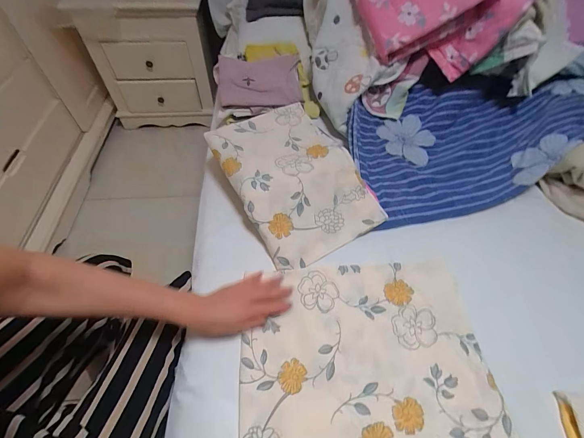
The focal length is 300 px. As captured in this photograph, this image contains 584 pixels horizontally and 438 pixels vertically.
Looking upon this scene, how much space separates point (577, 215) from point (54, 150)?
1.820 metres

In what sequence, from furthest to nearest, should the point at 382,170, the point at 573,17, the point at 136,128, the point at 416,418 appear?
1. the point at 136,128
2. the point at 573,17
3. the point at 382,170
4. the point at 416,418

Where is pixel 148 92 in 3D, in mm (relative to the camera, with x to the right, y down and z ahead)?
(-671, -594, 1407)

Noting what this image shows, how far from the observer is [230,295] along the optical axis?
0.515 meters

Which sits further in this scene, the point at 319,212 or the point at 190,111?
the point at 190,111

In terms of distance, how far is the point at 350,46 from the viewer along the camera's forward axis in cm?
84.8

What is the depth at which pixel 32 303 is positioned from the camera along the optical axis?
35.1 cm

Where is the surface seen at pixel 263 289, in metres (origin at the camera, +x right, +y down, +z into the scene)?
(-0.052, 0.128, 0.545)

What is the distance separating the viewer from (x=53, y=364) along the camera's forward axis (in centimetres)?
53.8

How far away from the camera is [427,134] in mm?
862

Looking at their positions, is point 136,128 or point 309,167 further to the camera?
point 136,128

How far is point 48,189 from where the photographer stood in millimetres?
1304

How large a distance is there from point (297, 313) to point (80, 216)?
1287 millimetres

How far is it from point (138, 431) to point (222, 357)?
149 mm

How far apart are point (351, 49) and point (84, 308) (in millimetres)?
872

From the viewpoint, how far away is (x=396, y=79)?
2.852 feet

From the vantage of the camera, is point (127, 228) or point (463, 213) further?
point (127, 228)

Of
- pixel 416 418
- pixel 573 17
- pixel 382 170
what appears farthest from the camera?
pixel 573 17

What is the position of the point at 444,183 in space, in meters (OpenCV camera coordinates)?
(0.386, -0.089, 0.762)

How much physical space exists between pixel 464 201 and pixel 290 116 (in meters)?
0.477

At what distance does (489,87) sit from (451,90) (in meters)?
0.256

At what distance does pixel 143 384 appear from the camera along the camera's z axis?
0.478 m

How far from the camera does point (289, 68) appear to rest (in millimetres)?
869
